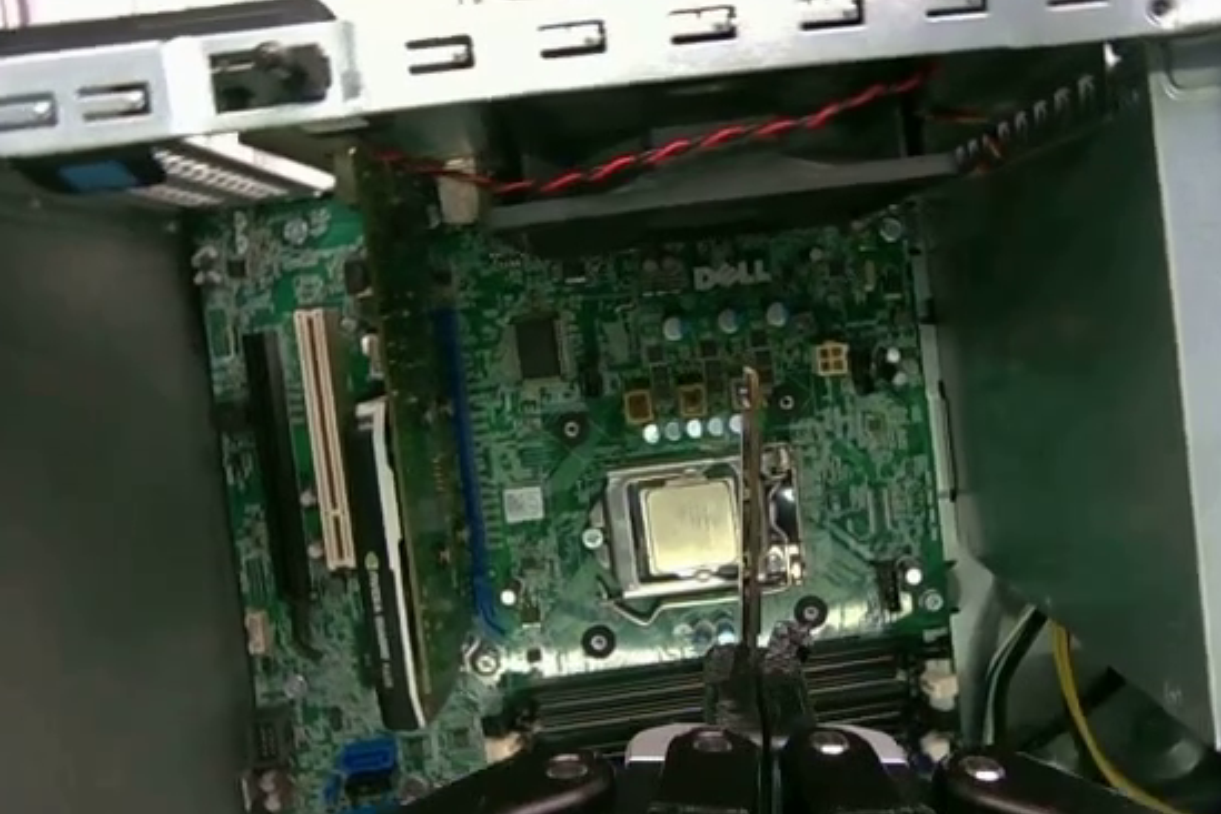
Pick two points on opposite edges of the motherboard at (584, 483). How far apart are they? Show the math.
True span ~ 24.7 cm
Endpoints: (229, 520), (939, 448)
Span in the image = sqrt((939 - 229)**2 + (520 - 448)**2) = 714 px
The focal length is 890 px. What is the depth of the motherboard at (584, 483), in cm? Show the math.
Depth = focal length * true span / span in the image = 890 * 24.7 / 714 = 30.8 cm
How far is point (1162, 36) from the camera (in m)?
0.158
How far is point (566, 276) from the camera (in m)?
0.303
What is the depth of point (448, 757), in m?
0.304
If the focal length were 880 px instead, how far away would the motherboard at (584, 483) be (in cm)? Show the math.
Depth = focal length * true span / span in the image = 880 * 24.7 / 714 = 30.4 cm
